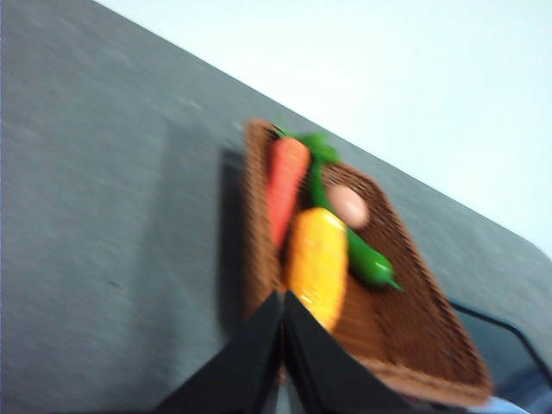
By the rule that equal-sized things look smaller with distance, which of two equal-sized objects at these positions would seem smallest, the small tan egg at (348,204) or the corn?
the small tan egg
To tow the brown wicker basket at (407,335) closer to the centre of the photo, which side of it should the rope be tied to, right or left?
left
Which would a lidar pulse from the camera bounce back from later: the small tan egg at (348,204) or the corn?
the small tan egg
